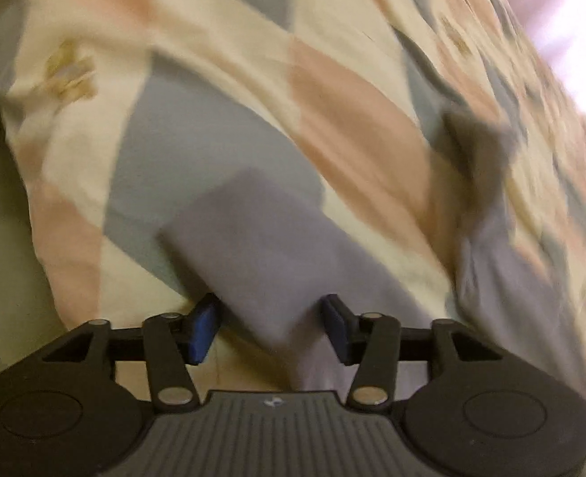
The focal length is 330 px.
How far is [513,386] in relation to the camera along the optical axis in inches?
2.27

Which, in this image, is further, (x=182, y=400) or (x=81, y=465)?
(x=182, y=400)

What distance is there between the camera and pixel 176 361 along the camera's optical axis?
0.242 feet

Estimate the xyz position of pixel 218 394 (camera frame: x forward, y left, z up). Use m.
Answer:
(0.063, 0.015, -0.032)

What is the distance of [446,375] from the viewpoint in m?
0.065

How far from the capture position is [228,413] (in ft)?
0.187

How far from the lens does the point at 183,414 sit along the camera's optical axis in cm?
5.5

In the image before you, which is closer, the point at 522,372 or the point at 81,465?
the point at 81,465

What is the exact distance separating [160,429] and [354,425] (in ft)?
0.118

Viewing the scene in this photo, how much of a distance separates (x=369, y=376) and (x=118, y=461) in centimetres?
5.5

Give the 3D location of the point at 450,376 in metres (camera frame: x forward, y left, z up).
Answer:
(0.065, -0.036, -0.032)

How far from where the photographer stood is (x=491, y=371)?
6.4 cm

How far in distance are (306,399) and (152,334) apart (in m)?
0.049

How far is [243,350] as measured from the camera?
138 mm

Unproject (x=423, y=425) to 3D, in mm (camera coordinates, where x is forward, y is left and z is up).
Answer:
(52, -25, -35)

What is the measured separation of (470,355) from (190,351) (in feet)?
0.265

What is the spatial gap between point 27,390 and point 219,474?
47 mm

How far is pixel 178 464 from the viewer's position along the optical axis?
0.141 feet

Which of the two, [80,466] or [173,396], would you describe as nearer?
[80,466]

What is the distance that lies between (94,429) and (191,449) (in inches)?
0.75

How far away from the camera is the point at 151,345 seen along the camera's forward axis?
0.263 feet
